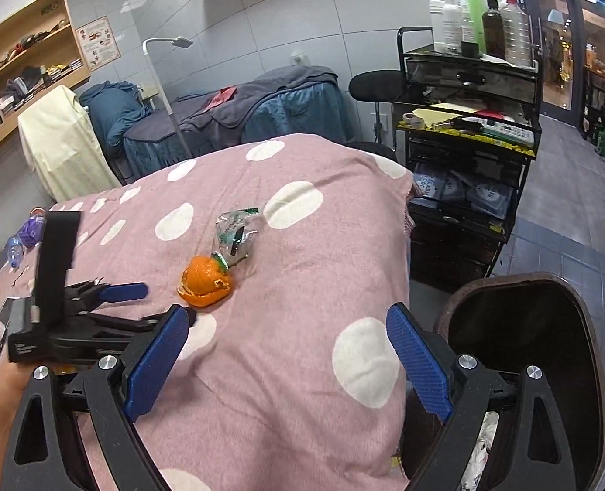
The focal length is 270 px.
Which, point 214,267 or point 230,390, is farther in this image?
point 214,267

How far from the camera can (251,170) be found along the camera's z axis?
0.385 metres

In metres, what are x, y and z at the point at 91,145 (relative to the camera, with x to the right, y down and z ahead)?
(-1.213, -0.571, 1.113)

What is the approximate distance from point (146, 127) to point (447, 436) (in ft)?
6.307

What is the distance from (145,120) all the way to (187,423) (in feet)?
7.193

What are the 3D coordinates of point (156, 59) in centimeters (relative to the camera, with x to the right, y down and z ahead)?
(-145.5, -187.2, 192.7)

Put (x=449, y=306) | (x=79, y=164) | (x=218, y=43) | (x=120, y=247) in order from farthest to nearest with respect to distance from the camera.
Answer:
(x=218, y=43)
(x=79, y=164)
(x=120, y=247)
(x=449, y=306)

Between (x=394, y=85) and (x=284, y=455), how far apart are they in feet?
3.380

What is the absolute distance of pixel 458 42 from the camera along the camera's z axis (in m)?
0.436

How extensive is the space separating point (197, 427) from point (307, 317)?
11.6 centimetres

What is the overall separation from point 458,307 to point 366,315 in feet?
0.361

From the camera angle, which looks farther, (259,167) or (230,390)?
(259,167)

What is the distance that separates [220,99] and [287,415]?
986mm

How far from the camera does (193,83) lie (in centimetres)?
185.1

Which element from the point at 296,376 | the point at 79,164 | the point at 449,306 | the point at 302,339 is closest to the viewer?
the point at 296,376

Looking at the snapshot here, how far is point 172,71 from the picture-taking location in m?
1.900

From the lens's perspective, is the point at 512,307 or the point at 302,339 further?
the point at 512,307

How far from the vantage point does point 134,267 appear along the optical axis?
32.2 centimetres

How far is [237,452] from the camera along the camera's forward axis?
0.124 metres

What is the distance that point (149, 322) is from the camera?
0.570ft

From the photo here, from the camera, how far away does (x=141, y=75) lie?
204.6cm

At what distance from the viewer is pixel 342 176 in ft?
1.059

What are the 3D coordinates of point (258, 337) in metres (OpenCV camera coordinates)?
(-0.033, 0.071, 0.195)
